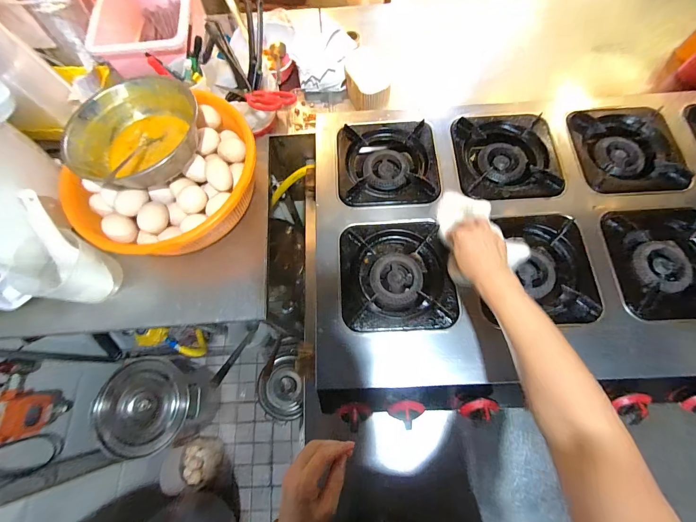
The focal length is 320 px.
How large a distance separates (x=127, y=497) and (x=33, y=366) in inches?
20.48

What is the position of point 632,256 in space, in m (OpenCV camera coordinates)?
(0.478, -0.008, 0.529)

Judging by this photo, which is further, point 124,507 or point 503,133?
point 124,507

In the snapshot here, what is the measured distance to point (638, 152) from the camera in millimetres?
590

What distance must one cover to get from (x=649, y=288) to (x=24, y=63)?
1.191m

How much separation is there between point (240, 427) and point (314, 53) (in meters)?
1.300

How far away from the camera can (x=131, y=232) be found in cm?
52.4

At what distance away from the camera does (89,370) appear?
44.01 inches

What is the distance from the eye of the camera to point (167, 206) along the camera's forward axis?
1.789 ft

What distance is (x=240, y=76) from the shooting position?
642 mm

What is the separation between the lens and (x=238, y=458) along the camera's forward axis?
1.214 m

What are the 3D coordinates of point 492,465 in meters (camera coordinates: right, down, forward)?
(0.249, 0.352, 0.543)

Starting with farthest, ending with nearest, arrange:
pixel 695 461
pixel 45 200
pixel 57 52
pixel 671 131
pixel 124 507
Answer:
pixel 695 461 > pixel 124 507 > pixel 57 52 > pixel 671 131 > pixel 45 200

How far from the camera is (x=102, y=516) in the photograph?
3.013ft

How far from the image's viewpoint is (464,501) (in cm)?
52.7

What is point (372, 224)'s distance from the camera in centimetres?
54.4

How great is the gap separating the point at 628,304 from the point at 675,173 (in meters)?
0.273

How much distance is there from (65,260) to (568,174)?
0.900 metres

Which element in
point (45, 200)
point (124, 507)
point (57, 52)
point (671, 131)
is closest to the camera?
point (45, 200)

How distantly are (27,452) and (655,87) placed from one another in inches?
75.94

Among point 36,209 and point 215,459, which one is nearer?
point 36,209

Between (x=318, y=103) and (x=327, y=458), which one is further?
(x=318, y=103)

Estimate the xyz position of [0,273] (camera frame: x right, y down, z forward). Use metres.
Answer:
(-0.524, 0.018, 0.475)
